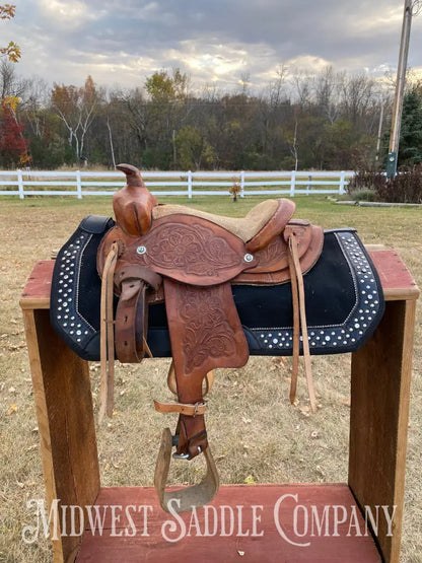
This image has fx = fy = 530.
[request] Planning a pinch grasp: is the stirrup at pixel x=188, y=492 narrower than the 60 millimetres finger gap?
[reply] No
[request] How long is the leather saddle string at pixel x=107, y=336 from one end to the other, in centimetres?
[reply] 31.7
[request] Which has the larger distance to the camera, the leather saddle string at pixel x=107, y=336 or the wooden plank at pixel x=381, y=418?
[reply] wooden plank
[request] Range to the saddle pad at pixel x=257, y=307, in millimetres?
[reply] 987
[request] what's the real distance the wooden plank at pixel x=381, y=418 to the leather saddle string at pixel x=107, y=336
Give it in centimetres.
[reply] 61.2
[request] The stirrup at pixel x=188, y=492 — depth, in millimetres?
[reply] 1048
